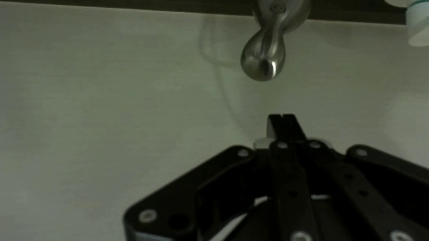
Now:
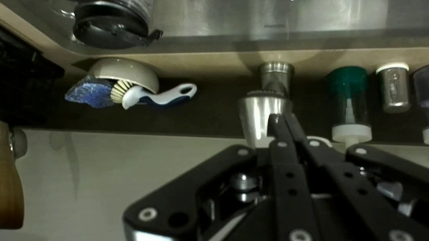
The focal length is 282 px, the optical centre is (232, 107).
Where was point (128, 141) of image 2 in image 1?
[44, 16]
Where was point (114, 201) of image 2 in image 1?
[20, 108]
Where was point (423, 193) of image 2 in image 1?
on the gripper
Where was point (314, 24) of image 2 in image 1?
out of view
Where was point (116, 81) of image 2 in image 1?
out of view
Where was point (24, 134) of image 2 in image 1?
out of view
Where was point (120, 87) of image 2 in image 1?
out of view
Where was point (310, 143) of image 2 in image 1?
on the gripper
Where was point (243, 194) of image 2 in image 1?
moved
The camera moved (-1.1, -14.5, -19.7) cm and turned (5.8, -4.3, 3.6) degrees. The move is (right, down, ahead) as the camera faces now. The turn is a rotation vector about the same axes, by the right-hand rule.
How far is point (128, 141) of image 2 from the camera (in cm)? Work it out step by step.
In image 1: (44, 16)
Lens distortion: small
Corrected for the turn = (44, 16) rotated by (-5.8, 4.3, -3.6) degrees = (73, 60)
Shift in y = 60 - 141 = -81 px
Pixels from centre = 60 - 107 = -47 px
Depth = (focal length × move down - pixels from centre × move ahead) / shift = (282 × (-14.5) - (-47) × (-19.7)) / (-81) = (-4089 - 925.9) / (-81) = -5014.9 / (-81) = 61.9 cm
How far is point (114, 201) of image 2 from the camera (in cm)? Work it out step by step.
In image 1: (20, 108)
Lens distortion: small
Corrected for the turn = (20, 108) rotated by (-5.8, 4.3, -3.6) degrees = (51, 148)
Shift in x = 51 - 114 = -63 px
Pixels from centre = 51 - 232 = -181 px
Depth = (focal length × move right - pixels from centre × move ahead) / shift = (282 × (-1.1) - (-181) × (-19.7)) / (-63) = (-310.2 - 3565.7) / (-63) = -3875.9 / (-63) = 61.5 cm
